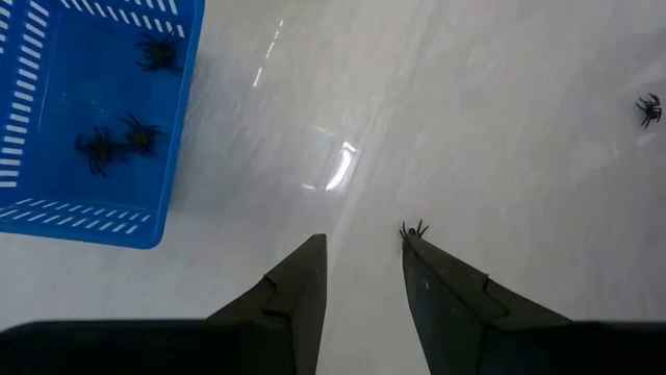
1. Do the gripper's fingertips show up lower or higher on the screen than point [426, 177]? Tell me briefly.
In the frame, the gripper's fingertips appear lower than point [426, 177].
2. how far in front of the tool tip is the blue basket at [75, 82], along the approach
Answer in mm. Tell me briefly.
Close to 140 mm.
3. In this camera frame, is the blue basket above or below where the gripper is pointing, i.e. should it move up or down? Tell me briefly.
Should be up.
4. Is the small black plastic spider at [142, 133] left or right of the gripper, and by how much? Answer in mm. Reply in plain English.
147 mm to the left to line up with the small black plastic spider at [142, 133].
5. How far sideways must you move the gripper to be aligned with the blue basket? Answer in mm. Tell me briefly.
For the blue basket: 187 mm to the left.
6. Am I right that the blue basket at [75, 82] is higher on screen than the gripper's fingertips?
Yes.
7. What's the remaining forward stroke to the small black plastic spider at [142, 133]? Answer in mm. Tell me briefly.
Approx. 138 mm.
